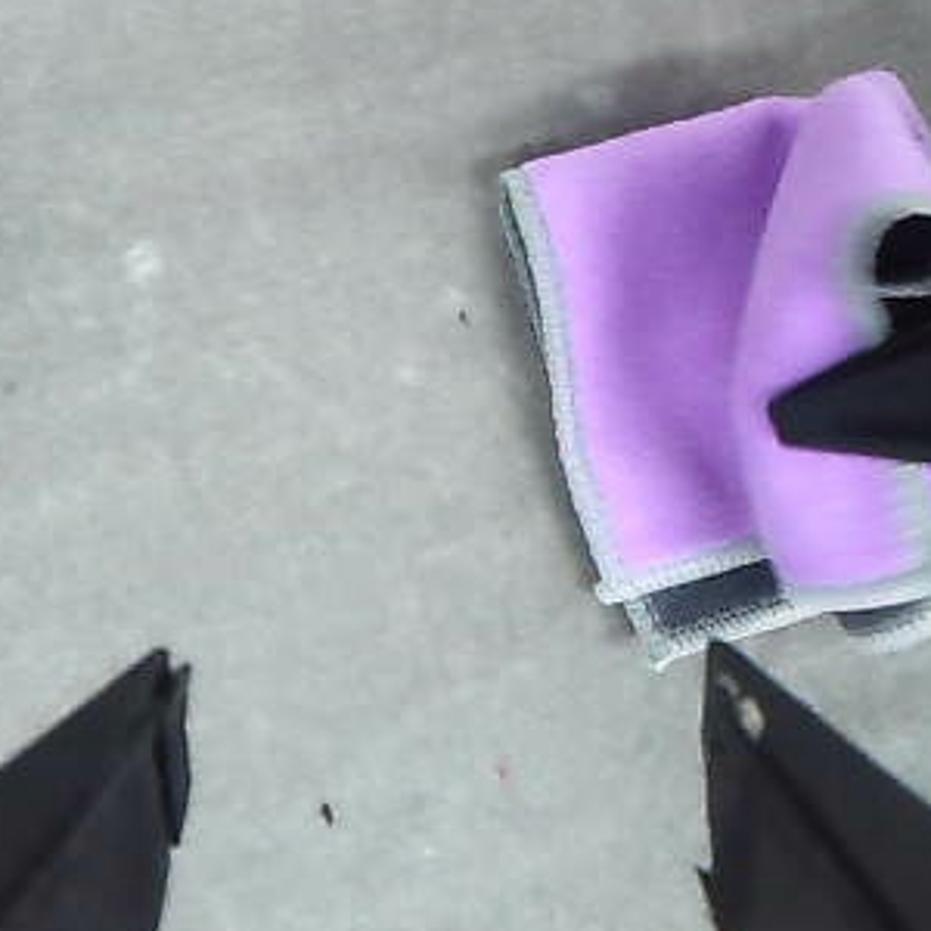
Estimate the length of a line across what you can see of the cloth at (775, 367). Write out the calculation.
Physical size ≈ 12.8 cm
Opposite edges: (714, 112), (835, 616)
Apparent size = √((835 − 714)² + (616 − 112)²) = 518 px
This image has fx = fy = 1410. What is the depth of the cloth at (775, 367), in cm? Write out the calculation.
Distance from the camera = focal length × physical size ÷ apparent size = 1410 × 12.8 ÷ 518 = 34.8 cm
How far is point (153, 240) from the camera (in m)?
0.345
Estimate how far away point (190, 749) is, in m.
0.332
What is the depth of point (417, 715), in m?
0.344
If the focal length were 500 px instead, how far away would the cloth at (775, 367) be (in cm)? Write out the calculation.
Distance from the camera = focal length × physical size ÷ apparent size = 500 × 12.8 ÷ 518 = 12.4 cm
